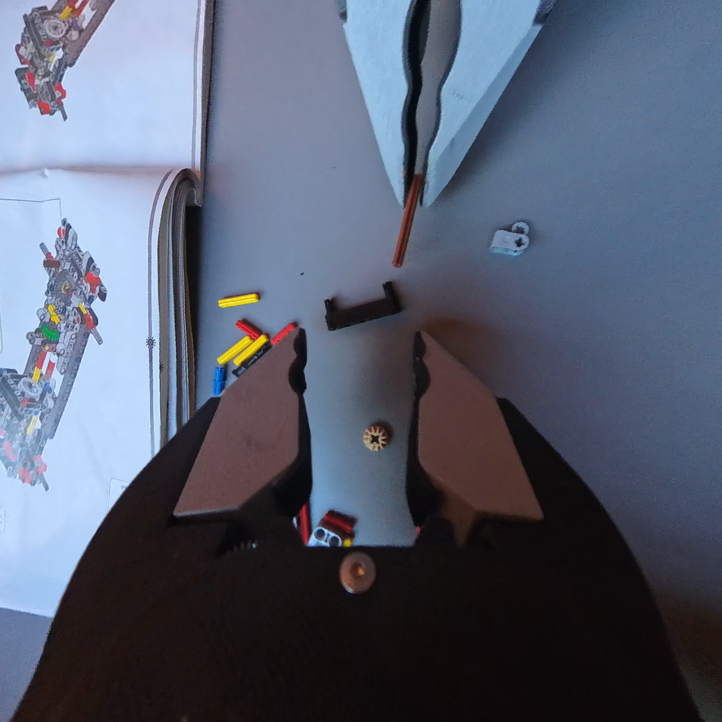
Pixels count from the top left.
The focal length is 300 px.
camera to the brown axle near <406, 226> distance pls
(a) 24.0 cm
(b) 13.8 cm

(b)

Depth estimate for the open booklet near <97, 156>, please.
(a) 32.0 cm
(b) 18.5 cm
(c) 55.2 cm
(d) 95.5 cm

(b)

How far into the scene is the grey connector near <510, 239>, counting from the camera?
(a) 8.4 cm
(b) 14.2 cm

(b)

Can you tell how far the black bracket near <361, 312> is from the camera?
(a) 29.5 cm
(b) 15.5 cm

(b)

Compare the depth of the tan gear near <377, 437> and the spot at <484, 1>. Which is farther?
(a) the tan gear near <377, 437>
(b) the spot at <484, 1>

(a)

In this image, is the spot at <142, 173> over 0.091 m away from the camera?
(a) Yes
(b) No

(a)

